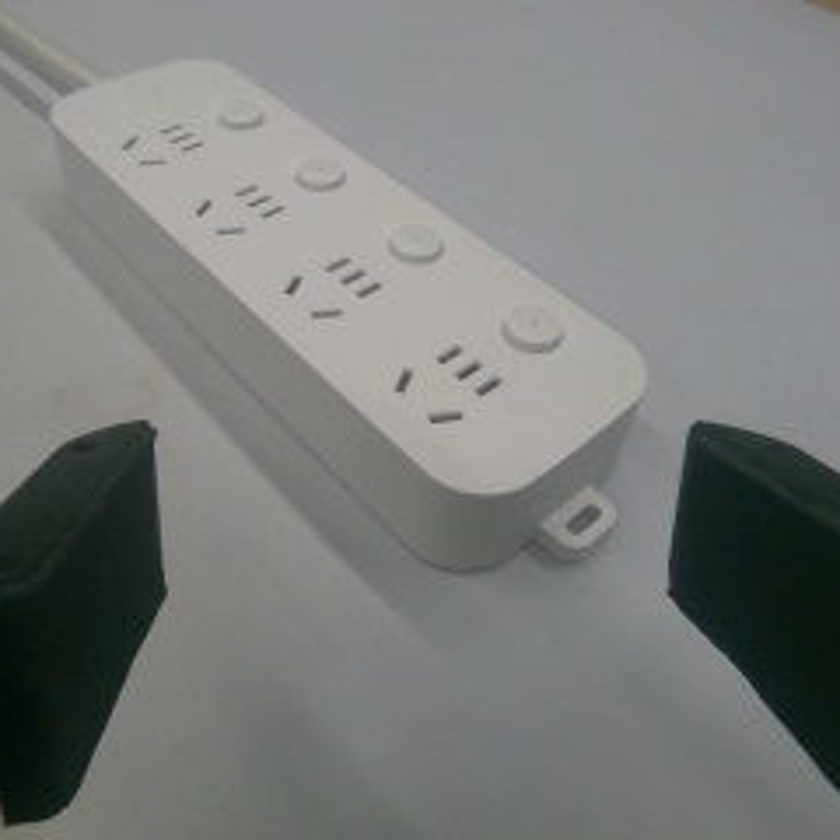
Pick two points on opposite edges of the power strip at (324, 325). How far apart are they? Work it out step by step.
Actual size ≈ 7.4 cm
Edge pixels: (257, 393), (440, 210)
Size in pixels = sqrt((440 - 257)^2 + (393 - 210)^2) = 259 px
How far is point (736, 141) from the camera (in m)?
0.310
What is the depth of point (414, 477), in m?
0.163
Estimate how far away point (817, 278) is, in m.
0.256
